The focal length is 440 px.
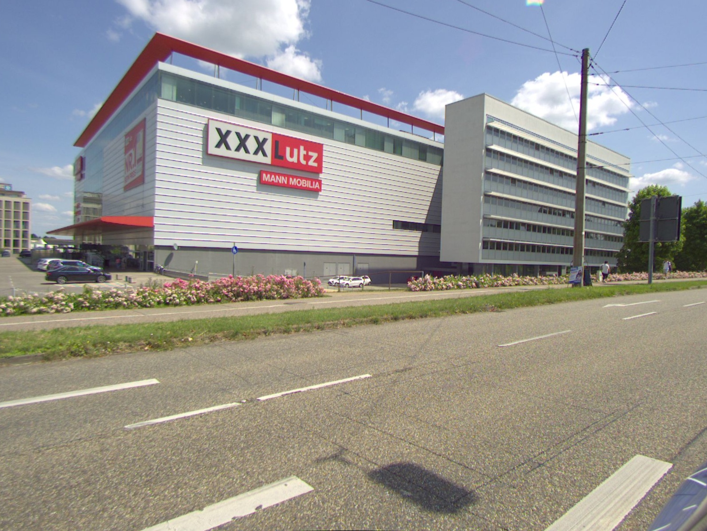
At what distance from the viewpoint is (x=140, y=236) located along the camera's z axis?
57159 millimetres

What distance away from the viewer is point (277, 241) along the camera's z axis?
63196 mm

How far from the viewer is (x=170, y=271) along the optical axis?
157 ft

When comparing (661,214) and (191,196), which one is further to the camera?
(191,196)

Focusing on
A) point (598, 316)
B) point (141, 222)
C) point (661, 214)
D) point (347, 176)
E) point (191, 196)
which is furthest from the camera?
point (347, 176)

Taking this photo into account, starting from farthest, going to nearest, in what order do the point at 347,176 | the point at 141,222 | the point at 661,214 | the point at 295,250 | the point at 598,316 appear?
the point at 347,176 > the point at 295,250 > the point at 141,222 > the point at 661,214 > the point at 598,316

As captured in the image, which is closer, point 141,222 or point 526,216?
point 141,222

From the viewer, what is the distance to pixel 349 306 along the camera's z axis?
11.9m

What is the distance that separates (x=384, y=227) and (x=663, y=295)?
57.7 meters

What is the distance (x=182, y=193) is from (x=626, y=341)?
54.2 meters

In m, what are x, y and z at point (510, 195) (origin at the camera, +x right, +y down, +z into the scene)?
(24.62, -10.60, 69.16)

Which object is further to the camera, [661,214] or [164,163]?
[164,163]

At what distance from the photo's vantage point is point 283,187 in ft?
208

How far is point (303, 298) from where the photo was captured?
15029 mm

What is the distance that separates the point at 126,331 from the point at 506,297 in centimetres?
1209

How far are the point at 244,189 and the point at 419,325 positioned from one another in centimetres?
5329

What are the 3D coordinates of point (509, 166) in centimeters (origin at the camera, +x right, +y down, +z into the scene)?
(2493, -1528, 7024)

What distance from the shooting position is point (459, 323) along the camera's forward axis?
34.7ft

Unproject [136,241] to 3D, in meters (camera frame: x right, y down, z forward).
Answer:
(-29.16, -3.13, 58.63)

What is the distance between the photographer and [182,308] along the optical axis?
11.9 m

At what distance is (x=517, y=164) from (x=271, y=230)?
135ft

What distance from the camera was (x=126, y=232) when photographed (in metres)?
63.3

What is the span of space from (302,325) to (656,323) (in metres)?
8.50
